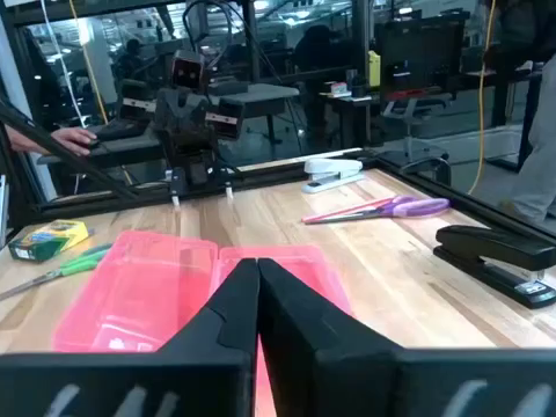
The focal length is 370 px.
Question: Side of the pink tray located at 105,317 with respect to the end effector: left or right?
Answer: Left

Question: Report the distance the pink tray located at 105,317 lies ahead of the fingertips along the gripper's heading. I need it in meters.
Answer: About 0.196 m

